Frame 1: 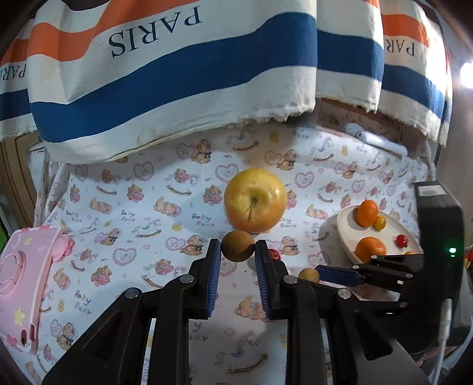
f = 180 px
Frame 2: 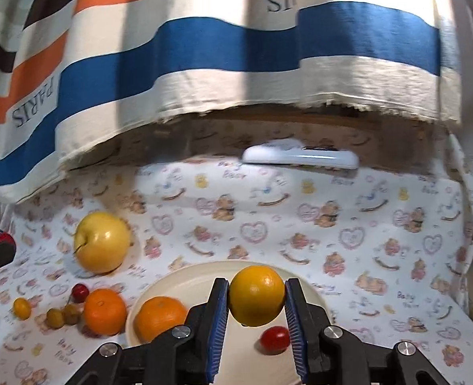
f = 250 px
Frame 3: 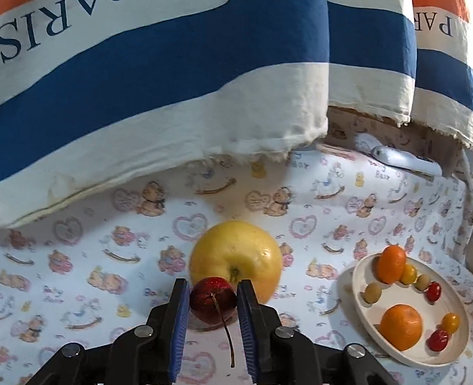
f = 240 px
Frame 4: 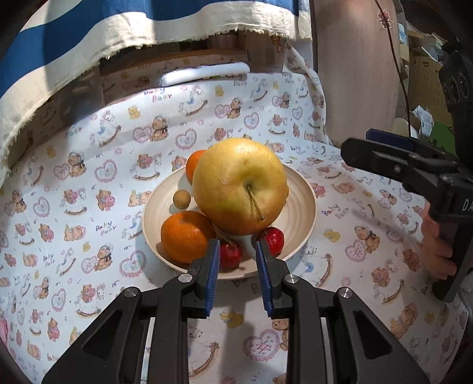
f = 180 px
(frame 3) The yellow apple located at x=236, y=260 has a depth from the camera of 0.197 m.
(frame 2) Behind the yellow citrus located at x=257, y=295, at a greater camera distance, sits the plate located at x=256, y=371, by 0.062 m.
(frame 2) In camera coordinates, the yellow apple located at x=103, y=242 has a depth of 0.295 m.
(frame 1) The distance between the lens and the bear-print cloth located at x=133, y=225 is 0.254 m.
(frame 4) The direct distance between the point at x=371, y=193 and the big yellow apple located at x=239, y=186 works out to 0.233 m.
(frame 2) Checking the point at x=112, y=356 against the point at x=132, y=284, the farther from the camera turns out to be the point at x=132, y=284.
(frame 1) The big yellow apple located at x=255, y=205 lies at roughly 0.232 m from the camera.
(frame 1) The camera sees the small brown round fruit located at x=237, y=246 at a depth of 0.116 m.
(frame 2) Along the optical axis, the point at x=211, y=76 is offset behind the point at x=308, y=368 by 0.183 m.
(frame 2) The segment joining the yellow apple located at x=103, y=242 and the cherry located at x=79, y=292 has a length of 0.076 m.
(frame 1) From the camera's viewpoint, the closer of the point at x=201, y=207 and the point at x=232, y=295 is the point at x=232, y=295.
